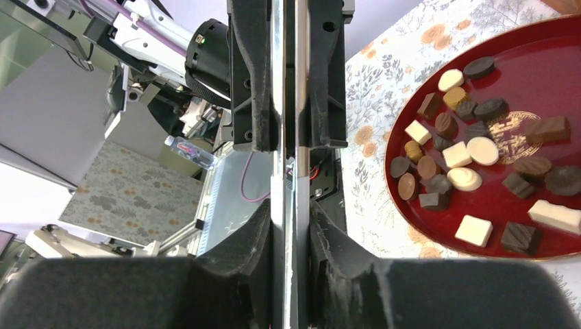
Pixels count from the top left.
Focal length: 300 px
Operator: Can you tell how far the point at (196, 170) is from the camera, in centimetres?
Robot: 259 centimeters
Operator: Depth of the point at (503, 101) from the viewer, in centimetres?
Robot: 35 centimeters
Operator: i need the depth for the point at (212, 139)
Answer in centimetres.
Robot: 151 centimeters
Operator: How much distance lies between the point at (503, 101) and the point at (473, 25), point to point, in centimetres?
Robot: 19 centimeters
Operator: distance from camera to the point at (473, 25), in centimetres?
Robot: 47 centimeters
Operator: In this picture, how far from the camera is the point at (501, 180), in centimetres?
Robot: 32 centimeters
